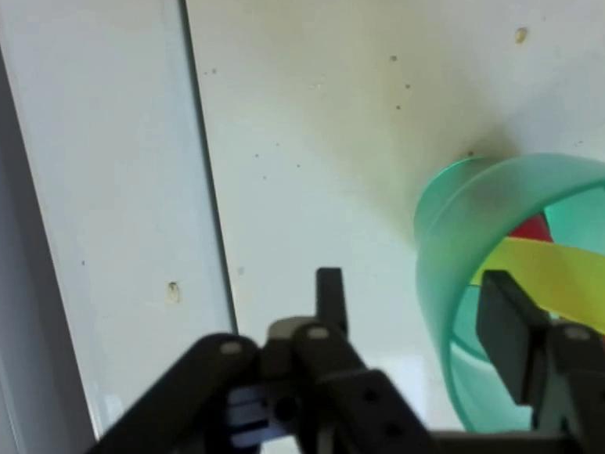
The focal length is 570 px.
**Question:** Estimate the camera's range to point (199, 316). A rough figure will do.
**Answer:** 30 centimetres

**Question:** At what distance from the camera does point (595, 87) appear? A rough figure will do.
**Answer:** 26 centimetres

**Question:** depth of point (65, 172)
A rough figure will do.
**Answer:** 28 centimetres

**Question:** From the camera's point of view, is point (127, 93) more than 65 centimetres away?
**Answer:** no

